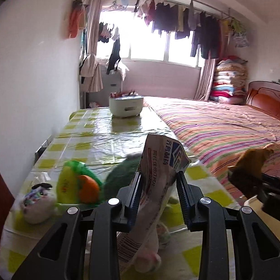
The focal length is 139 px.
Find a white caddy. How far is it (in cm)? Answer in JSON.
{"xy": [126, 105], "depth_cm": 75.0}
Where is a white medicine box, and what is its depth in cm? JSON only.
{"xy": [157, 167], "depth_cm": 11.0}
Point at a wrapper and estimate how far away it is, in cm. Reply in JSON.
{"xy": [255, 159], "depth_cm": 13.9}
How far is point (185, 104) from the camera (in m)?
1.333
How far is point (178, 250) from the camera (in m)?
0.173
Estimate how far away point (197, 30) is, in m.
1.889
